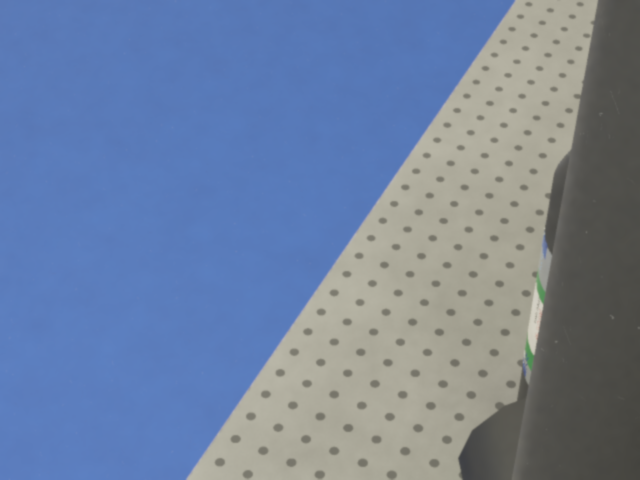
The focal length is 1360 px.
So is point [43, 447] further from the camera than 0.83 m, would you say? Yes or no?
Yes

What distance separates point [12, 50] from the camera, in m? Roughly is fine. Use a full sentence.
In camera coordinates, point [12, 50] has a depth of 2.6 m.

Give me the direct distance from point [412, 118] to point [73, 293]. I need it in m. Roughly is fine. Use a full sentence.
Between point [412, 118] and point [73, 293], the distance is 0.7 m.

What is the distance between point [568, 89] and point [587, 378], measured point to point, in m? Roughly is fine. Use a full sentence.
distance from point [568, 89] to point [587, 378] is roughly 0.6 m

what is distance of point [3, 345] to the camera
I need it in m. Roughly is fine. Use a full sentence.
The estimated depth of point [3, 345] from the camera is 2.1 m.

